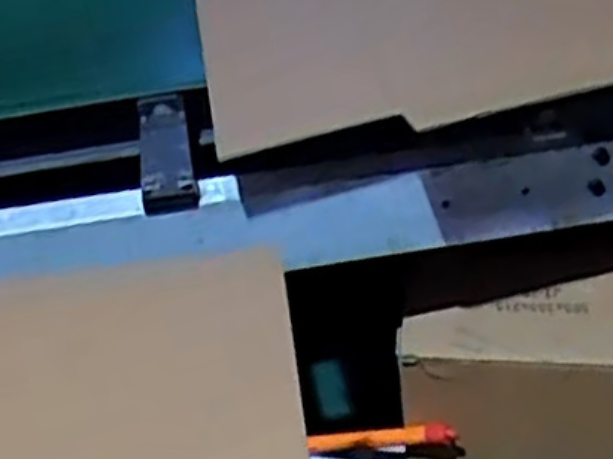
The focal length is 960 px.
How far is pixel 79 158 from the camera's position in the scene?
126.6 cm

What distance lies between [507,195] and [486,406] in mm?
318

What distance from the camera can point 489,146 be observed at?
1173 millimetres

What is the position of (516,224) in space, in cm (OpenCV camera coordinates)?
(27.0, -0.7, 122.4)

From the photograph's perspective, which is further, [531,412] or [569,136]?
[531,412]

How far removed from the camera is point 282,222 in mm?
1126

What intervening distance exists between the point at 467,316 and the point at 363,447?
25.0 centimetres

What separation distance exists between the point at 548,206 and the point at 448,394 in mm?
298

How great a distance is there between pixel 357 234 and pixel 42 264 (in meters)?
0.37

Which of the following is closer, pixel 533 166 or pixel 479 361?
pixel 533 166

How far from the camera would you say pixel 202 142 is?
1.33 metres

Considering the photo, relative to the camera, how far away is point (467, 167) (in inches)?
45.51

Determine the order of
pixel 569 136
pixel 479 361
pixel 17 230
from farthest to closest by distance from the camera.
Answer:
1. pixel 479 361
2. pixel 569 136
3. pixel 17 230

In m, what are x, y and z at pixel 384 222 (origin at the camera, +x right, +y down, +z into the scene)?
(0.095, -0.008, 1.170)

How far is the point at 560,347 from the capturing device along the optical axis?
4.353ft

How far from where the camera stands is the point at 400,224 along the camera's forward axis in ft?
3.88

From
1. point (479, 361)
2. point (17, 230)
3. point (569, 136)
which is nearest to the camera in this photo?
point (17, 230)

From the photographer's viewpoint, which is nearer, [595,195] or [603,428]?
[595,195]

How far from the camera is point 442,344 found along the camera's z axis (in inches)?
52.31

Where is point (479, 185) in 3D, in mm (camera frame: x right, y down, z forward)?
(213, -54, 1172)

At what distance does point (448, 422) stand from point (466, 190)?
353mm

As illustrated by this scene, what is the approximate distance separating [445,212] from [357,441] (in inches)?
15.81

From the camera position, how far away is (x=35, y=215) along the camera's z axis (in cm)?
108.2
